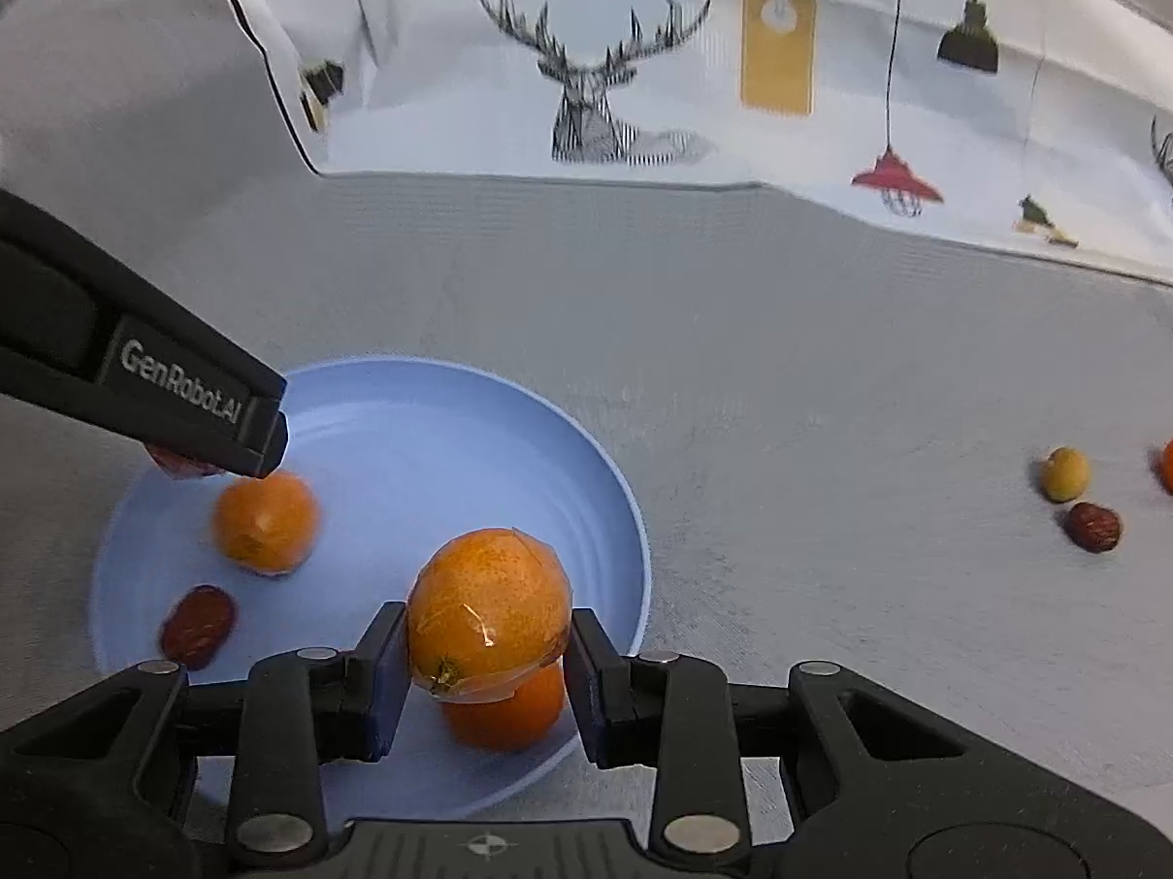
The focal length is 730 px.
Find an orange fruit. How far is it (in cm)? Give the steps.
Pixel: (267, 518)
Opposite edges: (212, 522), (318, 522)
Apparent size = 318 − 212 = 106 px
Actual size ≈ 3.9 cm
Distance from the camera = focal length × actual size ÷ apparent size = 730 × 3.9 ÷ 106 = 26.9 cm
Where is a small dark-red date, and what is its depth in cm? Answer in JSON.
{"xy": [203, 618], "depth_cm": 23.5}
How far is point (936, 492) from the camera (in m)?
0.293
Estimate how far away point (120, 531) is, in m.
0.254
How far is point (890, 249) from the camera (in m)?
0.426
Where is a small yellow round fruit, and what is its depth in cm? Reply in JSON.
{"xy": [1065, 473], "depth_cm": 27.8}
